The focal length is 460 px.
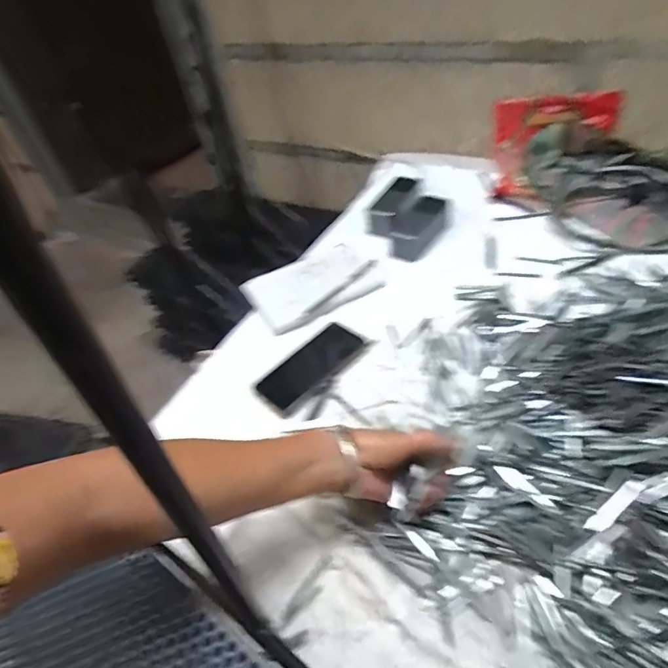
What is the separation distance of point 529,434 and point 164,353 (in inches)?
50.30

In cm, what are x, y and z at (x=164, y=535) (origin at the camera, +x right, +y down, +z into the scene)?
(-11.8, 14.0, 32.3)

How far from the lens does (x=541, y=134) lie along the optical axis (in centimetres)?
85.7

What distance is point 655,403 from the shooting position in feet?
1.608

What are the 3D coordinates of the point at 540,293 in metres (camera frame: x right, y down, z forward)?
(0.308, -0.061, 0.692)

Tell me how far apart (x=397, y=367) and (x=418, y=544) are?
0.239m

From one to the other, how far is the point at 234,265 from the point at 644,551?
115.8cm

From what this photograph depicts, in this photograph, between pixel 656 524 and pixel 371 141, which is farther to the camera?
pixel 371 141

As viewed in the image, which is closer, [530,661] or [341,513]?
[530,661]

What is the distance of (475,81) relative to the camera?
894 millimetres

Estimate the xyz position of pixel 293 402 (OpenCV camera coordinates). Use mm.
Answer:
(-53, 89, 601)

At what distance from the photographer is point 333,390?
0.608 meters

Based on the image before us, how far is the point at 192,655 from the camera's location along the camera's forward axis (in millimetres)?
354

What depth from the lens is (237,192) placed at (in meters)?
1.462

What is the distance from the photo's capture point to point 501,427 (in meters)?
0.538

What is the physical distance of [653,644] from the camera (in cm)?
37.5

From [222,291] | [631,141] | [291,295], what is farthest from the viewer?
[222,291]

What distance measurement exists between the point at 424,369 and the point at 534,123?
586 mm

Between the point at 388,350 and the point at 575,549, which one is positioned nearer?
the point at 575,549

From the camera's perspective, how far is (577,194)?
0.786 meters

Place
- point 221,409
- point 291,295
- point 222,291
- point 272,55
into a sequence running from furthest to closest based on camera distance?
point 222,291 > point 272,55 > point 291,295 > point 221,409

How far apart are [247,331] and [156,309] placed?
2.639 ft

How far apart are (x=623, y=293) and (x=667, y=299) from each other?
5.2 centimetres
